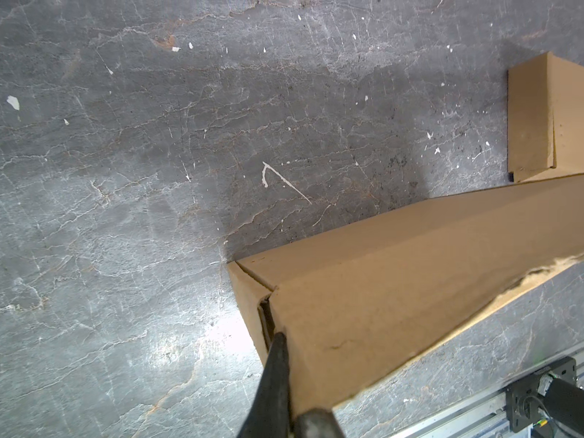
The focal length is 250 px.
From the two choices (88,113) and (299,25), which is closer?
(88,113)

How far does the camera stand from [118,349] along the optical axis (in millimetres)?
221

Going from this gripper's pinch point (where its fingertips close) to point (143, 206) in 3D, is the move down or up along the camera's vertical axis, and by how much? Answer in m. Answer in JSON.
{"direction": "up", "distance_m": 0.058}

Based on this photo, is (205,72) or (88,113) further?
(205,72)

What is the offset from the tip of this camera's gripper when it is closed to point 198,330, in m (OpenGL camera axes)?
(-0.090, -0.055, -0.148)

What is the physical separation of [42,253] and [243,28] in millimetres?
262

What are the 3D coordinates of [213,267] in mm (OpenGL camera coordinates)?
(-78, -44, -246)

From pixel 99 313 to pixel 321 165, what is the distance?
250mm

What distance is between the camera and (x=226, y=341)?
254mm

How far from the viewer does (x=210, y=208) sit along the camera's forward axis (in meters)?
0.24

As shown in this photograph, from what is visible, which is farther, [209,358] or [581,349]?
[581,349]

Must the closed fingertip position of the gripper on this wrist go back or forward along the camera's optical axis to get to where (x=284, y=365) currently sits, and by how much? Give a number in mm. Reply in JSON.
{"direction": "back", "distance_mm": 19}

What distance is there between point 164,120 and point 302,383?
9.17 inches

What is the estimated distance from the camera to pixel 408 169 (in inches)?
12.96

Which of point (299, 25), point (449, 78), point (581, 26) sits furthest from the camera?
point (581, 26)

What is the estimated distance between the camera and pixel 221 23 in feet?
0.77

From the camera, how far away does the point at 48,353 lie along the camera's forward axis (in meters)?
0.20

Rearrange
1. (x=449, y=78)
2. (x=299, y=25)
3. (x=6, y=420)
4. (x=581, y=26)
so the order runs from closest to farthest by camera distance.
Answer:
(x=6, y=420), (x=299, y=25), (x=449, y=78), (x=581, y=26)

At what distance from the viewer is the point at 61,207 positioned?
20.1 cm

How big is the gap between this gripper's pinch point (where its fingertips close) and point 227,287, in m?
0.17

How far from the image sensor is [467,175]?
37.0 centimetres

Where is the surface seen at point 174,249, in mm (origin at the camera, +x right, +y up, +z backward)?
(-111, -26, -232)

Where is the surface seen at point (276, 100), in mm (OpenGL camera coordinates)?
(-17, 120, -259)

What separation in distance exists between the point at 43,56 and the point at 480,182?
534 mm

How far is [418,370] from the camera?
35.2 centimetres

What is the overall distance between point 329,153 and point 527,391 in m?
0.52

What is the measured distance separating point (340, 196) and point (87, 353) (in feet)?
0.92
